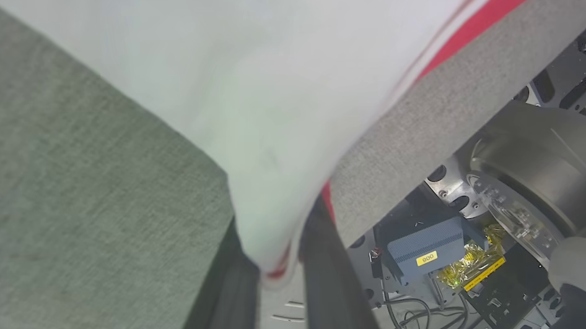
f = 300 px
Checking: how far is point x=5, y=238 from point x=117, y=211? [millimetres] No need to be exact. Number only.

35

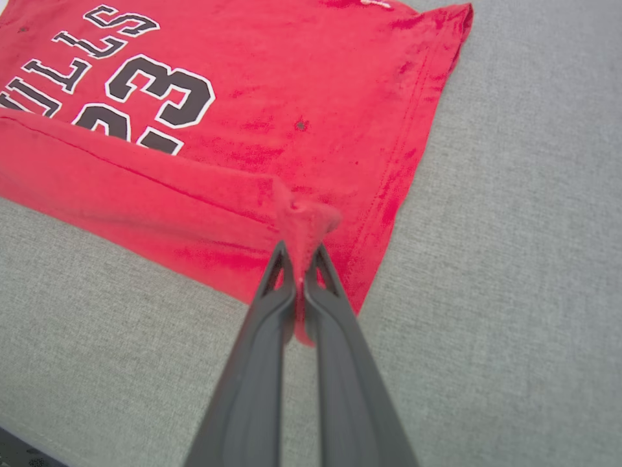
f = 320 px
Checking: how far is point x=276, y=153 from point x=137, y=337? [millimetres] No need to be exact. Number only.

137

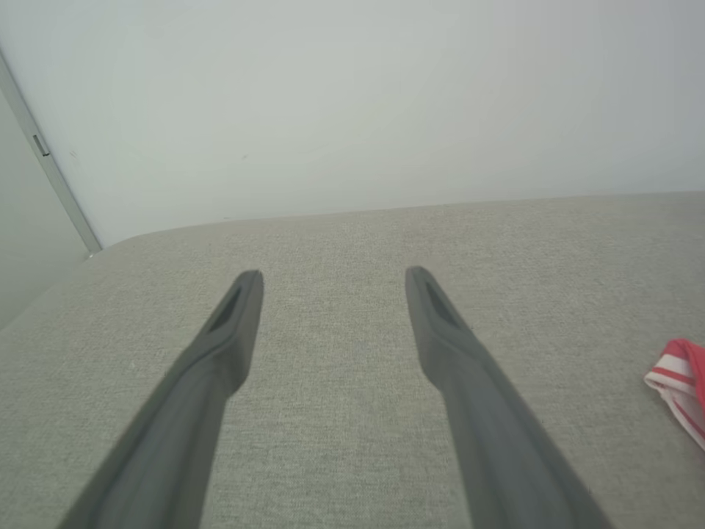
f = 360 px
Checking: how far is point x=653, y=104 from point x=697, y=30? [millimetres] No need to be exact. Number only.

107

